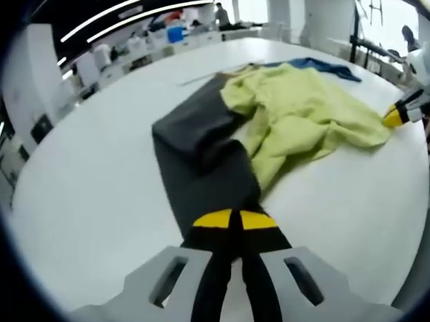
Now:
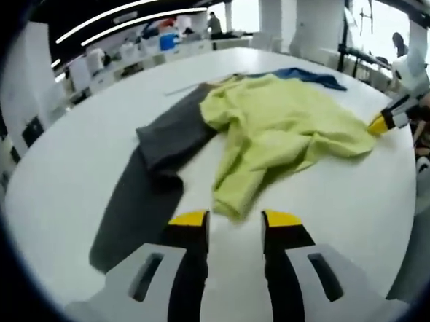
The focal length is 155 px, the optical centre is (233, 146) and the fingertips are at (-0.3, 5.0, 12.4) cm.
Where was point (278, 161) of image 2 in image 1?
[296, 148]
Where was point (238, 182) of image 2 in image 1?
[259, 167]
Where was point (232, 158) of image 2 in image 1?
[254, 143]
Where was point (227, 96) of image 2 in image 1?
[245, 85]
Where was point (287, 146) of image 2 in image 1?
[305, 134]
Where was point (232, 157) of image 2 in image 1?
[255, 143]
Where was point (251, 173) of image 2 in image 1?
[271, 159]
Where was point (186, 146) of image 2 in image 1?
[211, 133]
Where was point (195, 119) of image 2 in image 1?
[218, 106]
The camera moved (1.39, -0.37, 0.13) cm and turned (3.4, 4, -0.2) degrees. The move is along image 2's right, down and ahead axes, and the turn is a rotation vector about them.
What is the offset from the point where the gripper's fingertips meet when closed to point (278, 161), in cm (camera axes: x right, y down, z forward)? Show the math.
Match in image 1: (296, 148)
Lens distortion: too large to triangulate
Depth ≈ 16.3 cm
Right of the camera = (x − centre x) × depth / focal length = (278 − 233) × 16.3 / 155 = 4.7 cm
Down from the camera = (y − centre y) × depth / focal length = (161 − 146) × 16.3 / 155 = 1.6 cm
From the fingertips = (right, down, depth) − fingertips = (4.7, 1.6, 16.3) − (-0.3, 5.0, 12.4) = (5.0, -3.4, 3.9) cm
Is that point where the fingertips would close? no
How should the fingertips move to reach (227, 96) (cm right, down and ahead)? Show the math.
Match in image 1: (245, 85)
Lens distortion: small
With the camera's turn undone = (245, 85) rotated by (-3.4, -4, 0.2) degrees = (234, 96)
Disparity in x = 234 − 227 = 7 px, too small to triangulate
Depth ≈ 30.7 cm
Right of the camera ≈ -1.4 cm
Down from the camera ≈ -10.1 cm
From the fingertips = (right, down, depth) − fingertips = (-1.4, -10.1, 30.7) − (-0.3, 5.0, 12.4) = (-1.1, -15.1, 18.3) cm
Is that point where the fingertips would close? no
